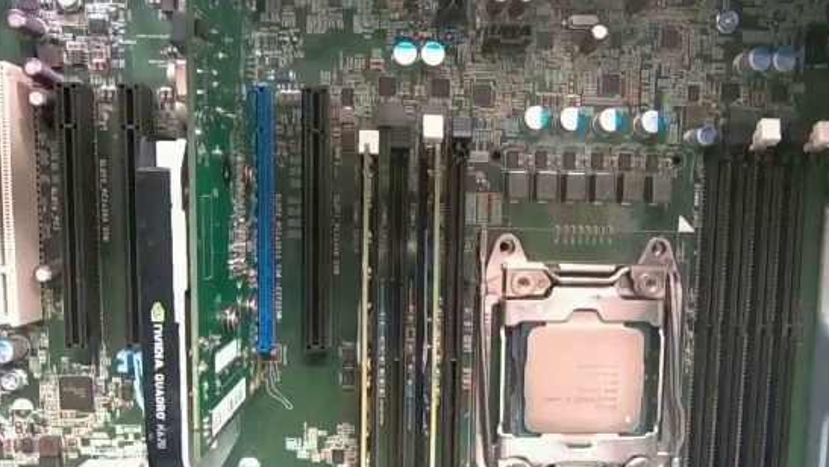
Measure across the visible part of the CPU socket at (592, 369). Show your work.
Actual size ~ 7.4 cm
Opposite edges: (480, 367), (680, 371)
Size in the image = sqrt((680 - 480)**2 + (371 - 367)**2) = 200 px
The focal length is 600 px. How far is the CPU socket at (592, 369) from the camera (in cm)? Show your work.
Distance from the camera = focal length * actual size / size in the image = 600 * 7.4 / 200 = 22.2 cm
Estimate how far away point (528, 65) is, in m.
0.21
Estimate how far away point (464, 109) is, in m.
0.21
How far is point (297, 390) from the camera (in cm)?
21.9
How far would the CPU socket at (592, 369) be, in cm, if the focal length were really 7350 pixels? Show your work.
Distance from the camera = focal length * actual size / size in the image = 7350 * 7.4 / 200 = 271.9 cm
